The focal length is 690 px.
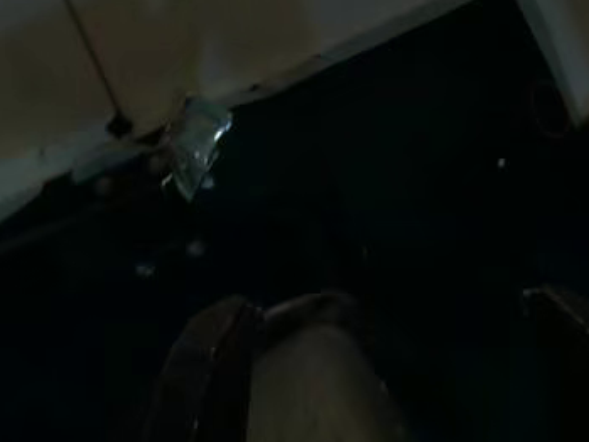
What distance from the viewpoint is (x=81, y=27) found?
472 millimetres

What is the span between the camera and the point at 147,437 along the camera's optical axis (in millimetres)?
75

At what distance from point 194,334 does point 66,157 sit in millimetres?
430

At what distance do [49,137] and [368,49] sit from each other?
0.23 metres

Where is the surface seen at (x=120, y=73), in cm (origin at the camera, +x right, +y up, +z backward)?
(-11.9, 10.2, -47.8)

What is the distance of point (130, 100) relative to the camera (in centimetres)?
48.2

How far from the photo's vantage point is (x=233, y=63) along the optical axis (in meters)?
0.48

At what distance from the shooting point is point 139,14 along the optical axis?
470mm

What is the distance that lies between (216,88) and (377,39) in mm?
118

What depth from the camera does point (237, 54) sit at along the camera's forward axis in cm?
47.7

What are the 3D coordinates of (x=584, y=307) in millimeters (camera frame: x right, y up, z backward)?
(41, -12, -95)

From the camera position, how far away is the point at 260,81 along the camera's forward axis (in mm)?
482

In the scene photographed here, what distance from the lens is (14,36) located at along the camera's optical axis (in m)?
0.47

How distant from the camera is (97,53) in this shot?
1.560 ft

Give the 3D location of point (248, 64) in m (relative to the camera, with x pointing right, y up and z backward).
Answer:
(-0.031, 0.108, -0.479)
